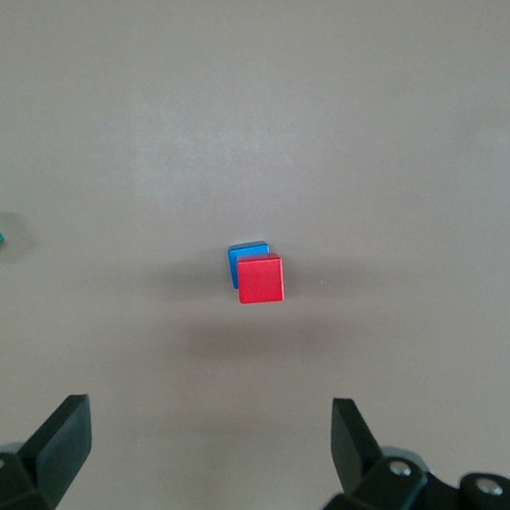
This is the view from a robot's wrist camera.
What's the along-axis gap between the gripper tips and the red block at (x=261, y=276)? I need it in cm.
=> approx. 28.9 cm
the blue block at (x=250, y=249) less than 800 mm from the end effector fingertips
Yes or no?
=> yes
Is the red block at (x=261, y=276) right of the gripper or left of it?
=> right
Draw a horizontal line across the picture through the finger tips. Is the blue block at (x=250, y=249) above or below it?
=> above
